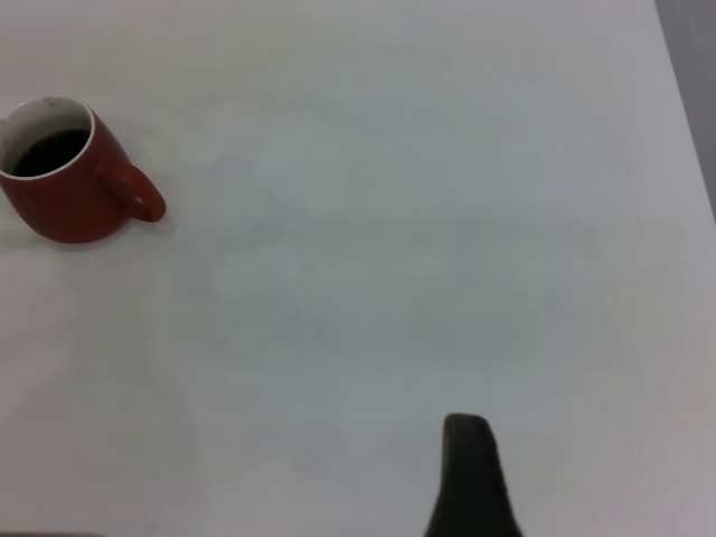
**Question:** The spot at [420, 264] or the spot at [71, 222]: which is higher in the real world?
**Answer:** It's the spot at [71, 222].

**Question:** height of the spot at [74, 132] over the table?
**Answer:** Its height is 0.05 metres.

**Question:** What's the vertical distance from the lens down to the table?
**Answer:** It's 0.48 metres up.

